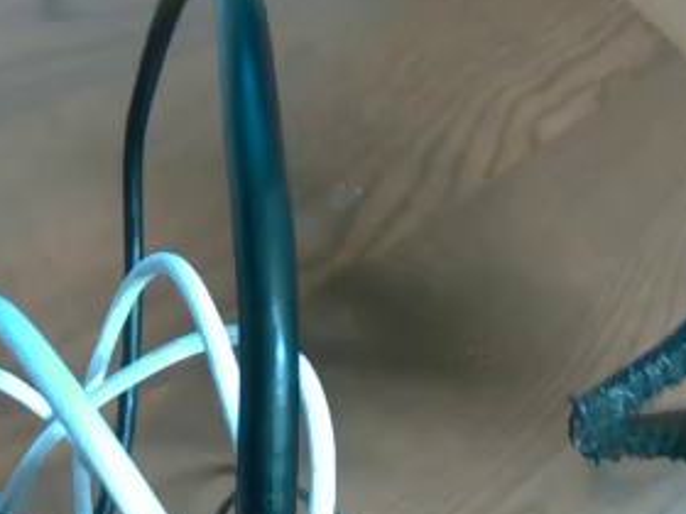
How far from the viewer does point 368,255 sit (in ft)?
1.691

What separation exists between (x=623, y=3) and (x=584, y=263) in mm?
384

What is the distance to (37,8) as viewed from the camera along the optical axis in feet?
1.708

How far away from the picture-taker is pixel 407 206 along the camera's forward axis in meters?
0.554

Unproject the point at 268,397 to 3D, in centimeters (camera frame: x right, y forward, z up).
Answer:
(-0.7, 7.0, -1.3)

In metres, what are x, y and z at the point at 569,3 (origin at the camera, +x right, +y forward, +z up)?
(0.220, 0.808, 0.247)

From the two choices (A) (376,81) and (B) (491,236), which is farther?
(A) (376,81)

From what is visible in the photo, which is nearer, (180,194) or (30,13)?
(180,194)

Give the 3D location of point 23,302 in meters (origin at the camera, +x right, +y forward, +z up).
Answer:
(-0.166, 0.401, -0.023)

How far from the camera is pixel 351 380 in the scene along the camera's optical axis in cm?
45.7

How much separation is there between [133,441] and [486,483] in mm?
203

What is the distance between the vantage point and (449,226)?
0.562 m

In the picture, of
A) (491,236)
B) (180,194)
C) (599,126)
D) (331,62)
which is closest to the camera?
(180,194)

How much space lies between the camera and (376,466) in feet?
1.414

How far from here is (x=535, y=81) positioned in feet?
2.314

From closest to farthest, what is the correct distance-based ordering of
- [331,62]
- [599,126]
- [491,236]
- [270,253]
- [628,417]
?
1. [270,253]
2. [628,417]
3. [491,236]
4. [331,62]
5. [599,126]

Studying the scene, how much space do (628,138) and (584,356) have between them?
10.01 inches

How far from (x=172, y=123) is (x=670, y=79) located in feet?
1.710

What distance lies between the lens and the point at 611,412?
218 mm

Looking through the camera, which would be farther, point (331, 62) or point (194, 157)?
point (331, 62)

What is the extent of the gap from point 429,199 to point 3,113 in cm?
28.4

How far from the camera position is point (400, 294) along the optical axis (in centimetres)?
50.7

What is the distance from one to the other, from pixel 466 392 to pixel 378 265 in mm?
98
